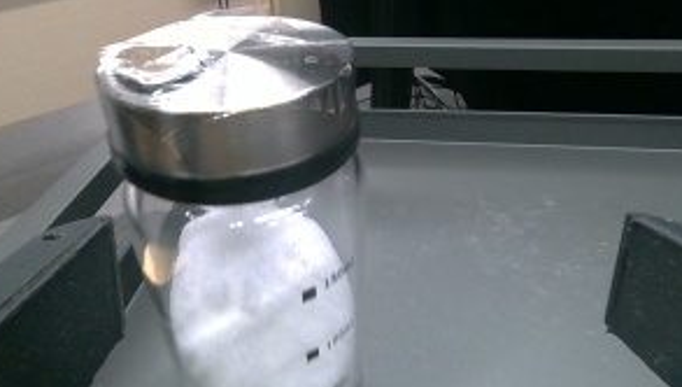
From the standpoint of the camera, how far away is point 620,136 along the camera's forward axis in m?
0.272

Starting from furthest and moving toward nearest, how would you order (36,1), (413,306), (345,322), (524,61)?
(36,1)
(524,61)
(413,306)
(345,322)

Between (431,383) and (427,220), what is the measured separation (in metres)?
0.084

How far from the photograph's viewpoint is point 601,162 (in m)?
0.264

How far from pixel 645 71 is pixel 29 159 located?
185.2cm

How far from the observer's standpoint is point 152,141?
0.302ft

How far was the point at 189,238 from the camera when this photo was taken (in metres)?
0.104

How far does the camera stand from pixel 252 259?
10.5 centimetres

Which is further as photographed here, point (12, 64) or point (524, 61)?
point (12, 64)

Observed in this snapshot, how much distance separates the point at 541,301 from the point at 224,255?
0.430 feet

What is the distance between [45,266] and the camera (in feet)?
0.226

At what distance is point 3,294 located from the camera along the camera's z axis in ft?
0.203

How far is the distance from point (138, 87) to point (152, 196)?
2.1cm

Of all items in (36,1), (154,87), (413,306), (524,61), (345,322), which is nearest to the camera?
(154,87)

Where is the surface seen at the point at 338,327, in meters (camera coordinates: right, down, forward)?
(-0.001, 0.033, 0.125)

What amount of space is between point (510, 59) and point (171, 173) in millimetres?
225

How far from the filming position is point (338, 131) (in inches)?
3.97

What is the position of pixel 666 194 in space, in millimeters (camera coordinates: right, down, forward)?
(149, 1, 239)

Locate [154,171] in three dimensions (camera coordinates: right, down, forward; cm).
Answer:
(-3.6, -0.4, 9.5)

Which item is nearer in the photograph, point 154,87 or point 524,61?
point 154,87

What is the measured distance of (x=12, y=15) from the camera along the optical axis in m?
1.122

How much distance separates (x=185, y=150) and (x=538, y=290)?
0.151m

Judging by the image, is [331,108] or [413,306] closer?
[331,108]
